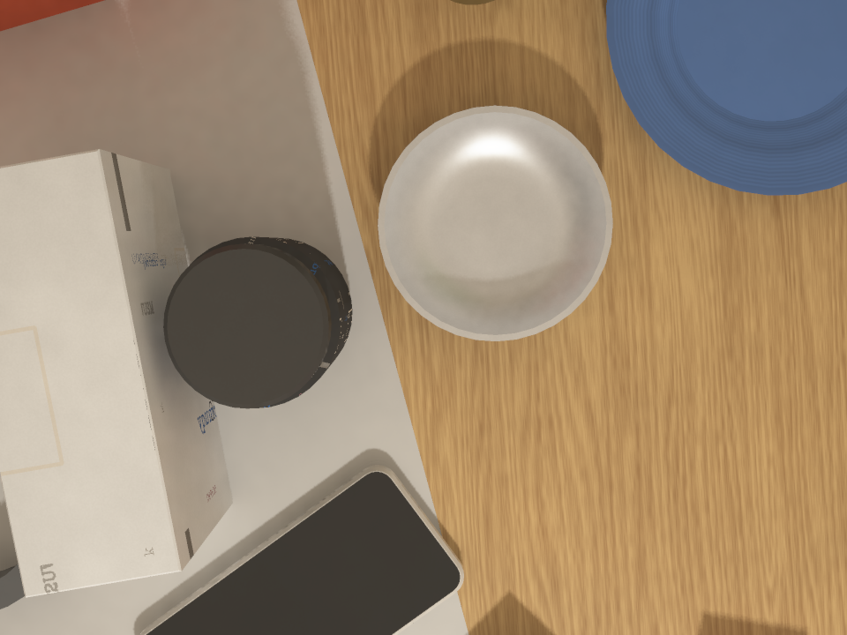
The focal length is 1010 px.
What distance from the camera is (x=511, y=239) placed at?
485 millimetres

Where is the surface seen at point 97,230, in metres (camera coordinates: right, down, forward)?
(-0.124, -0.033, 0.384)

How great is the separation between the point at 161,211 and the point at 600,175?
20.2 centimetres

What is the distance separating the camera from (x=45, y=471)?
15.37 inches

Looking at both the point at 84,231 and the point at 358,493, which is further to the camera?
the point at 358,493

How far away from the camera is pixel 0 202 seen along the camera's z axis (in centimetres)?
38.3

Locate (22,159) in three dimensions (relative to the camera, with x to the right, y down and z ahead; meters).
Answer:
(-0.194, -0.077, 0.487)

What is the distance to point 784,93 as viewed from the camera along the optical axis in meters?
0.480

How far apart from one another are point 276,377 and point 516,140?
0.167 meters

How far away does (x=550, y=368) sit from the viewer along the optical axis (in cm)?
49.4

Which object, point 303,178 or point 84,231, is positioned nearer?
point 84,231

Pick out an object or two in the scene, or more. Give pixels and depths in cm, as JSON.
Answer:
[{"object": "box", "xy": [98, 378], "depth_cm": 38.8}]

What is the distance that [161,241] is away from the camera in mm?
450

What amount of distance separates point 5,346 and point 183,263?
0.364ft

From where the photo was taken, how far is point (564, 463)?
0.497m

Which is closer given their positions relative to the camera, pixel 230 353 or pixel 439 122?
pixel 230 353

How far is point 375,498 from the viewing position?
490 mm

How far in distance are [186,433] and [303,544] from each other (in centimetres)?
9.4
